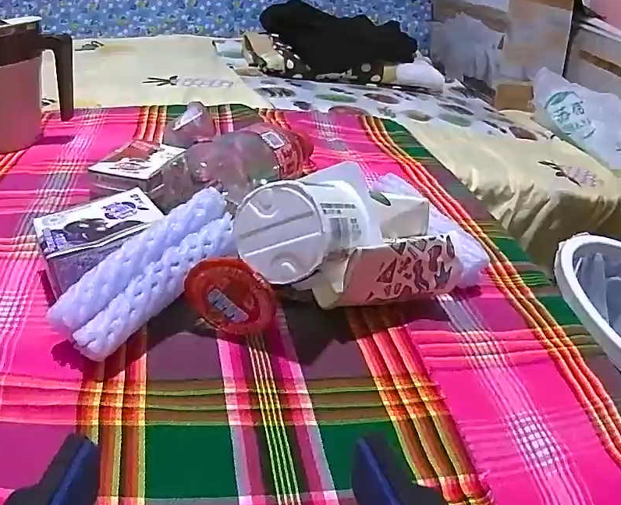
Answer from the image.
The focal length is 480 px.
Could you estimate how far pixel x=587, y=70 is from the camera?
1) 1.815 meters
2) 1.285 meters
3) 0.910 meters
2) 1.285 meters
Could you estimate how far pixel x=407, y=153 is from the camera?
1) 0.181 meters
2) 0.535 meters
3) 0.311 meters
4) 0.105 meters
2) 0.535 meters
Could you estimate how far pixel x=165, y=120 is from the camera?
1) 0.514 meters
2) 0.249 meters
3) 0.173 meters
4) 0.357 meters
1) 0.514 meters
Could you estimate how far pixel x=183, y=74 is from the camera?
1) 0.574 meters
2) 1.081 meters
2) 1.081 meters
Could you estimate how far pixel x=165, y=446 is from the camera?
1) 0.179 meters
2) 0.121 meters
1) 0.179 meters
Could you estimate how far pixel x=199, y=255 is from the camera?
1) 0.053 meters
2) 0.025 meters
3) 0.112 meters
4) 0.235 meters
4) 0.235 meters
